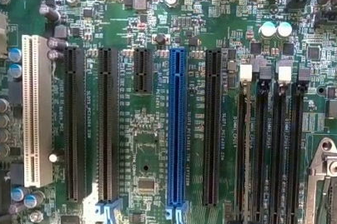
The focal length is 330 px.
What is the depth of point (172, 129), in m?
0.186
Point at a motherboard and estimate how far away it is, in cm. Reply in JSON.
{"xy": [151, 162], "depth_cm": 19.7}
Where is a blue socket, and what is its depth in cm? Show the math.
Location: (176, 128)
Opposite edges: (176, 206), (178, 47)
Span in pixels = sqrt((178 - 176)^2 + (206 - 47)^2) = 159 px
Real span: about 8.9 cm
Distance from the camera = focal length * real span / span in pixels = 330 * 8.9 / 159 = 18.5 cm
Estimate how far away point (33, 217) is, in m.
0.199
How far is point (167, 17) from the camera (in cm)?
18.9
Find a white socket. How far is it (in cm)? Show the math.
Location: (36, 107)
Opposite edges: (36, 35), (37, 186)
Span in pixels = sqrt((37 - 36)^2 + (186 - 35)^2) = 151 px
Real span: about 8.4 cm
Distance from the camera = focal length * real span / span in pixels = 330 * 8.4 / 151 = 18.4 cm
